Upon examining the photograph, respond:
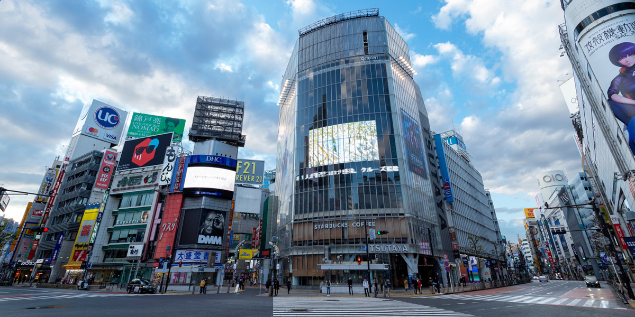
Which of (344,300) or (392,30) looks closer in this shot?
(344,300)

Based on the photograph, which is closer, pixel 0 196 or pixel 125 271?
pixel 0 196

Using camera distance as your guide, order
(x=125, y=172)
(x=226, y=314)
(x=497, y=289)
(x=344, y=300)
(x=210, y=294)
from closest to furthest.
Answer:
(x=226, y=314) < (x=344, y=300) < (x=210, y=294) < (x=497, y=289) < (x=125, y=172)

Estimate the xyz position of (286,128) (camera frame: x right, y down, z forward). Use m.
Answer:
(-6.99, -6.75, 63.75)

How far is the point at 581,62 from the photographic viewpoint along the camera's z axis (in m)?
42.9

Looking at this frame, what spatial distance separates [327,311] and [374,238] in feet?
88.3

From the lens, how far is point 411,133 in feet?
174

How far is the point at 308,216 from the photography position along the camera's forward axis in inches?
1861

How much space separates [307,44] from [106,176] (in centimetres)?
5377

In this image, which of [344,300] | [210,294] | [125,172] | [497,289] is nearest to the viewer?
[344,300]

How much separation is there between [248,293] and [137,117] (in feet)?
223

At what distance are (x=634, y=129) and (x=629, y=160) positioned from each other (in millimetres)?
7722

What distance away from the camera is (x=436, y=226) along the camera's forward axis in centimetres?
5059

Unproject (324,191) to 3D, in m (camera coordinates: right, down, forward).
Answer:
(1.12, 5.59, 47.75)

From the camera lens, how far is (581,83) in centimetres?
4516

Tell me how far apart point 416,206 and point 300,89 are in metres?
32.1

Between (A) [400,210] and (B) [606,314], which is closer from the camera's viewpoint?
(B) [606,314]

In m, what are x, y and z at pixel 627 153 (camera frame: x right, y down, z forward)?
(37.51, -0.61, 34.19)

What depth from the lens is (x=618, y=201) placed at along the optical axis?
184ft

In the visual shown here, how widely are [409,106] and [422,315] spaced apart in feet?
160

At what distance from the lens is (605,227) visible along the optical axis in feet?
69.2

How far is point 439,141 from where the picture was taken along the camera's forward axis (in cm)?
6606

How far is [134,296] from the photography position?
2492cm
